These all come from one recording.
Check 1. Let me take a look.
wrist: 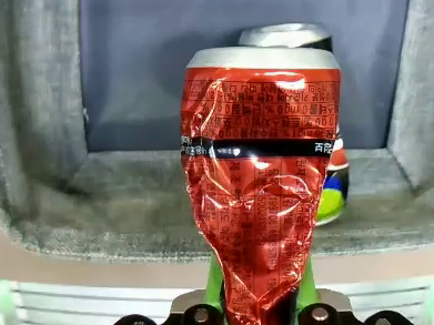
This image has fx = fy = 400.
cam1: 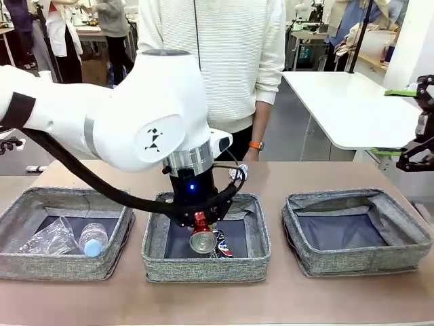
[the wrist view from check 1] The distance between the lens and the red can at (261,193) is 11.5 cm.
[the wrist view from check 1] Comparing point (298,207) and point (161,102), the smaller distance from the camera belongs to point (298,207).
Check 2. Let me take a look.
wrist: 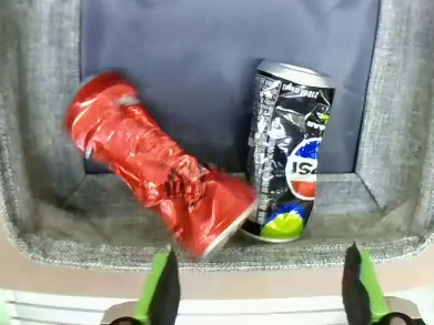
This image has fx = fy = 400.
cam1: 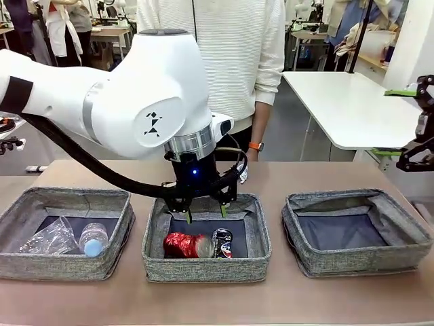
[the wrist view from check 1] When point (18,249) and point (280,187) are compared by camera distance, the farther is point (18,249).
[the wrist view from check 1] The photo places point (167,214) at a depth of 25.2 cm.
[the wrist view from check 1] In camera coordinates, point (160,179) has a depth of 26.6 cm.
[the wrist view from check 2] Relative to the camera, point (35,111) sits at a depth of 25.2 cm.
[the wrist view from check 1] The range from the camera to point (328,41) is 20.3 cm.
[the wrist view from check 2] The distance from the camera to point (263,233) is 25.9 cm.
